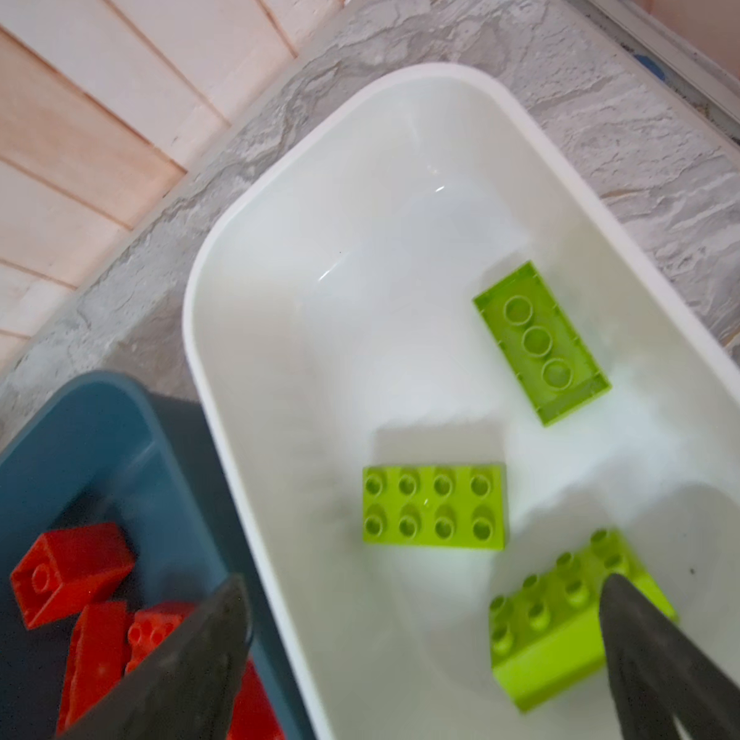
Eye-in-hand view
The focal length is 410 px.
<question>Which direction, left or right as seen in the image, should the green brick @ 555,368 be nudged to get it closer to the lime green lego @ 428,504?</question>
<answer>Left.</answer>
<question>Tallying items from right to left across the image, does the green brick @ 555,368 get tallied before the lime green lego @ 428,504?</question>
<answer>Yes.</answer>
